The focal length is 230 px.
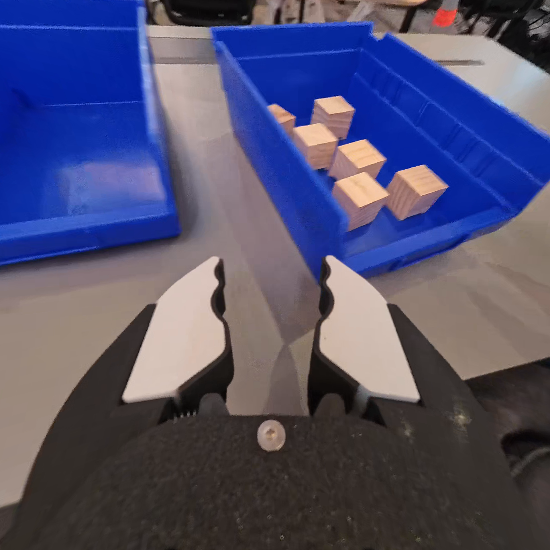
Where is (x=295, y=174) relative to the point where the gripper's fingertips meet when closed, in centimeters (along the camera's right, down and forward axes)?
(1.6, -6.3, 2.4)

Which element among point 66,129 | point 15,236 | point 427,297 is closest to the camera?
point 15,236

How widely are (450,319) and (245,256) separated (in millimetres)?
202

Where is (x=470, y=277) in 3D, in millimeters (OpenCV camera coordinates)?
(203, 2, 239)

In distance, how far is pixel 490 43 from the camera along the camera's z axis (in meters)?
0.61

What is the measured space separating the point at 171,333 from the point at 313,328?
143mm

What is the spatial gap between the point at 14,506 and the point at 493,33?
4.13m

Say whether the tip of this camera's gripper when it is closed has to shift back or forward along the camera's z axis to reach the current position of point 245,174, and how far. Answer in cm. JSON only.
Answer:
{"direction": "forward", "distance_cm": 14.6}

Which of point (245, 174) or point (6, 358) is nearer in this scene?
point (6, 358)

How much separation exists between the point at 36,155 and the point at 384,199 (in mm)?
398

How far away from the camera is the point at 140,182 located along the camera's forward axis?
266 millimetres

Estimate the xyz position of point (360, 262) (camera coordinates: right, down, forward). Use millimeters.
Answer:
(65, -9, 176)

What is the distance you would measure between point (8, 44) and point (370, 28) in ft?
1.42

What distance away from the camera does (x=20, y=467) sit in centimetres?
14.3

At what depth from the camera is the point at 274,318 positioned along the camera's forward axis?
202 mm

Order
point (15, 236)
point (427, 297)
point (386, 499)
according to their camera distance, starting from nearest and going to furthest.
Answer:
1. point (386, 499)
2. point (15, 236)
3. point (427, 297)

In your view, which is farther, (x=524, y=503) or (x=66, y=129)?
(x=66, y=129)

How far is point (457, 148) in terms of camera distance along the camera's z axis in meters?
0.24

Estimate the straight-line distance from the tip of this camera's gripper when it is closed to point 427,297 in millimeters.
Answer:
173

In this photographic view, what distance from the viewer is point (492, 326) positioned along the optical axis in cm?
21.4

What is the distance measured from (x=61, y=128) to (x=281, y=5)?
2.41m

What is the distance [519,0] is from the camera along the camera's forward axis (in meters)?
1.89

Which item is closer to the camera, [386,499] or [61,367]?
[386,499]

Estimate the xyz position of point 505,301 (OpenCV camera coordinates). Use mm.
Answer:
(228, 26, 229)

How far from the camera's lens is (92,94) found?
32.1 cm

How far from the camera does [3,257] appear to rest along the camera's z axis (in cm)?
17.8

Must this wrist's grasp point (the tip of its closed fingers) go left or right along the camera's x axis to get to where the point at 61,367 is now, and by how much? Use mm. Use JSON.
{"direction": "left", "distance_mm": 157}
